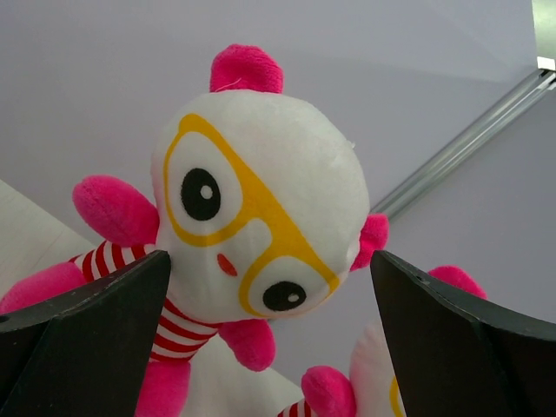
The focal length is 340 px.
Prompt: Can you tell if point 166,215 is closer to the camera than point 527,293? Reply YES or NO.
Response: YES.

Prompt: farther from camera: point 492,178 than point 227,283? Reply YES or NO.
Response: YES.

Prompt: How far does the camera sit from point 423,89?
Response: 50.8 cm.

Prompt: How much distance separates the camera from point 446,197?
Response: 59.7 cm.

